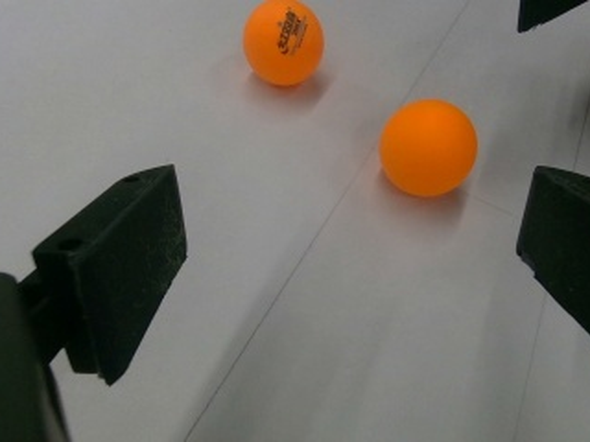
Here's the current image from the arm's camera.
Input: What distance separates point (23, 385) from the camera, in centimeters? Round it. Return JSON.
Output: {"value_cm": 5}
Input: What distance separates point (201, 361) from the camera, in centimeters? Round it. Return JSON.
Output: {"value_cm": 13}
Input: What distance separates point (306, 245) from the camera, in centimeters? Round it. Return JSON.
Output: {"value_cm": 16}
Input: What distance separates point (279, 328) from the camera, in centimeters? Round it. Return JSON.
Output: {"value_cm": 14}
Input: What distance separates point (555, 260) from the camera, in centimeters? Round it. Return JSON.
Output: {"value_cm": 8}
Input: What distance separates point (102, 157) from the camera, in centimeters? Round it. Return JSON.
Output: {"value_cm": 18}
